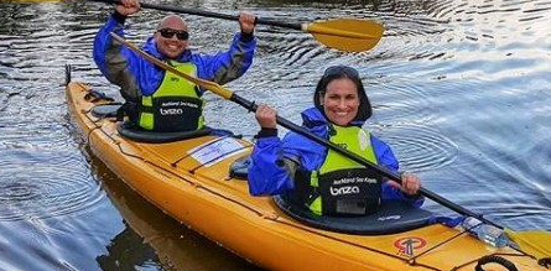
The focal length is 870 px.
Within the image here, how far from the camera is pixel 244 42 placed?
22.7 feet

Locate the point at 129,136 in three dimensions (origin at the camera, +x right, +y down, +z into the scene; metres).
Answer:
(-1.13, 0.00, 6.98)

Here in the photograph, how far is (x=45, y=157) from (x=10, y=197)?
90 centimetres

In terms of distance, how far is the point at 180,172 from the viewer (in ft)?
20.6

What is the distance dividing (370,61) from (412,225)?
589 centimetres

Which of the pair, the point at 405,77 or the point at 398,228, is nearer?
the point at 398,228

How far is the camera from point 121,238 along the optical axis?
625cm

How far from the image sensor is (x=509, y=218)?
6170 mm

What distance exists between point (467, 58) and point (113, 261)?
598 cm

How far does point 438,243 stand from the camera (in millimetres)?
4758

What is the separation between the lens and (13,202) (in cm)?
675

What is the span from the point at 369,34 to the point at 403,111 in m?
1.72

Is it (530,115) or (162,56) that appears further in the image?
(530,115)

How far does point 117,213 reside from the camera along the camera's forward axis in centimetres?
665

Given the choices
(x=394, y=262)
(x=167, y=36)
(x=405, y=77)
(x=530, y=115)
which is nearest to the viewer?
(x=394, y=262)

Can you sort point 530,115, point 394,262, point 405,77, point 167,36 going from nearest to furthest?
1. point 394,262
2. point 167,36
3. point 530,115
4. point 405,77

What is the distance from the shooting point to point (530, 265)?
442cm

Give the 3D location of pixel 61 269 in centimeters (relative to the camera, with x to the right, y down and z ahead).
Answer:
(-133, 84, 575)

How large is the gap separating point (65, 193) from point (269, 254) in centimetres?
230

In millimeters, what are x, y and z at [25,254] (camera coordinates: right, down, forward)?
(-1598, 761, 5923)

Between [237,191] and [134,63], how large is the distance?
1.62 metres

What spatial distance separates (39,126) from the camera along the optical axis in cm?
851
